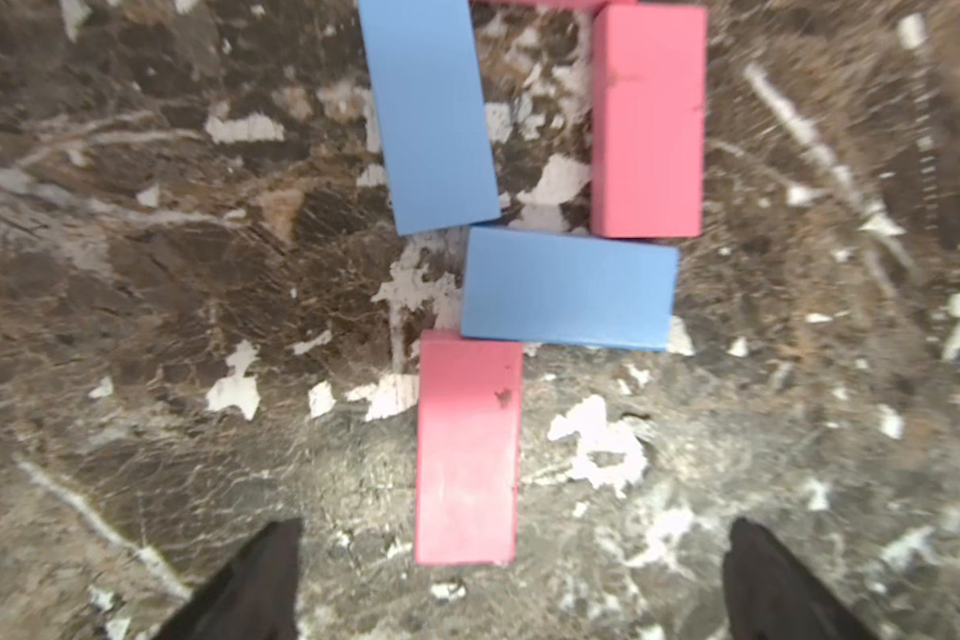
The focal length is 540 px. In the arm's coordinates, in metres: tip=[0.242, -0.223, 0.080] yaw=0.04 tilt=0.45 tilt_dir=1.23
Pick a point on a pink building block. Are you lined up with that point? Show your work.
Pink building block: pixel (468, 371)
Going straight down, the gripper lands at: (478, 428)
Gap right in the image ≈ -0.002 m
Gap up in the image ≈ 0.015 m
Image right, in the arm's axes = (cos(yaw), sin(yaw)) = (cos(0.04), sin(0.04)) = (0.999, 0.040)
Image up, in the arm's axes = (-sin(yaw), cos(yaw)) = (-0.040, 0.999)
Move = gap right × image right + gap up × image up = -0.002 × (0.999, 0.040) + 0.015 × (-0.040, 0.999) = (-0.003, 0.015) m
New position = tip + move = (0.242, -0.223) + (-0.003, 0.015) = (0.239, -0.208) m
Length of the move = √((-0.003)² + 0.015²) = 0.015 m
Lined up (within 0.02 m)? 0.015 < 0.02, so yes
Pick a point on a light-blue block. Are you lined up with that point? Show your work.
Light-blue block: pixel (415, 20)
Going straight down, the gripper lands at: (478, 428)
Gap right in the image ≈ -0.016 m
Gap up in the image ≈ 0.104 m
Image right, in the arm's axes = (cos(yaw), sin(yaw)) = (cos(0.04), sin(0.04)) = (0.999, 0.040)
Image up, in the arm's axes = (-sin(yaw), cos(yaw)) = (-0.040, 0.999)
Move = gap right × image right + gap up × image up = -0.016 × (0.999, 0.040) + 0.104 × (-0.040, 0.999) = (-0.020, 0.103) m
New position = tip + move = (0.242, -0.223) + (-0.020, 0.103) = (0.222, -0.120) m
Length of the move = √((-0.020)² + 0.103²) = 0.105 m
Lined up (within 0.02 m)? 0.105 ≥ 0.02, so no
